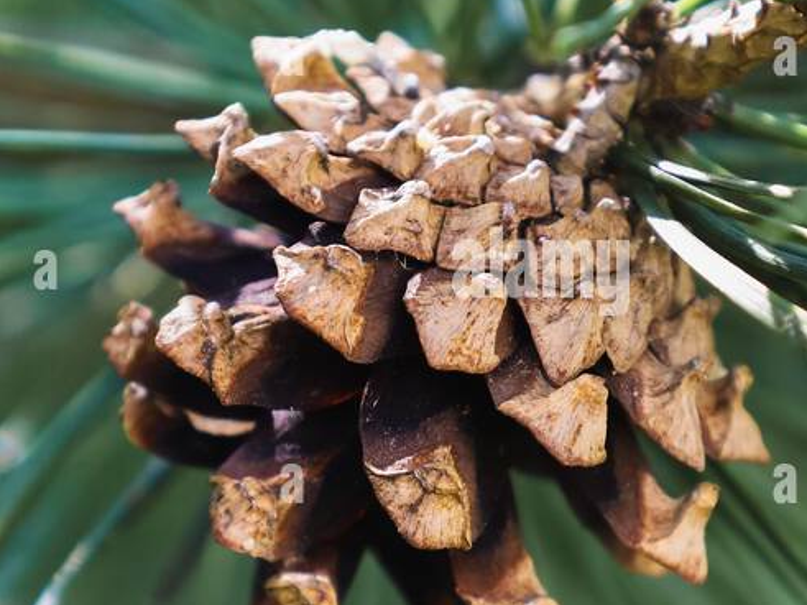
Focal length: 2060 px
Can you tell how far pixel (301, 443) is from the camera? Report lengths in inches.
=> Close to 5.2 inches.
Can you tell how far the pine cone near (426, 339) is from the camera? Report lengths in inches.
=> Close to 4.9 inches.
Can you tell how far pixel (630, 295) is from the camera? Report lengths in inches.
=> Close to 5.1 inches.
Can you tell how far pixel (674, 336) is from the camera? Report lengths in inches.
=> Close to 5.3 inches.
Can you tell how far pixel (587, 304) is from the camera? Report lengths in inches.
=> Close to 5.0 inches.
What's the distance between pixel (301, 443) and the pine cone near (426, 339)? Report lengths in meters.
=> Straight line: 0.014 meters.
